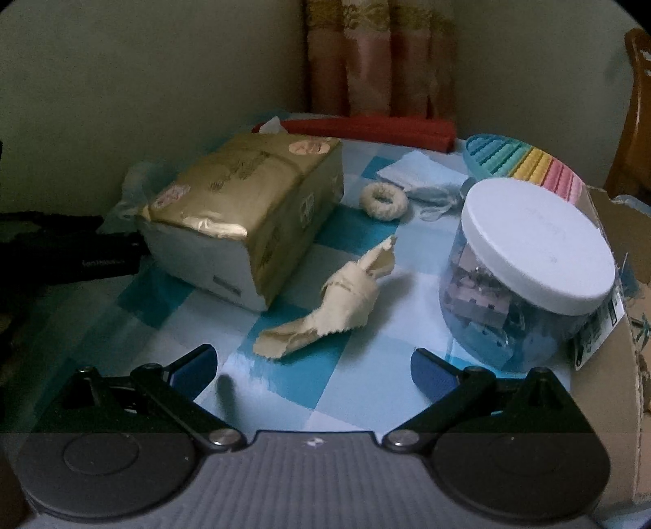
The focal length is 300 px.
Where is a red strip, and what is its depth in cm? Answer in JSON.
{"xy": [366, 126], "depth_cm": 35.0}
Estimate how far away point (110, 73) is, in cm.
19.1
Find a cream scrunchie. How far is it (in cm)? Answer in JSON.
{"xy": [383, 200], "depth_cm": 25.1}
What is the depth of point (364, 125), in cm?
35.3
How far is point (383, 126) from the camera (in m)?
0.35
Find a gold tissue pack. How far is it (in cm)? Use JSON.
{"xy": [244, 212], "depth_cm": 15.1}
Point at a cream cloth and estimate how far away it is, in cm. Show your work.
Pixel: (334, 301)
Edge pixels: (275, 359), (394, 262)
Apparent size = √((394 - 275)² + (359 - 262)²) = 154 px
Physical size ≈ 8.8 cm
Distance from the camera = focal length × physical size / apparent size = 300 × 8.8 / 154 = 17.1 cm
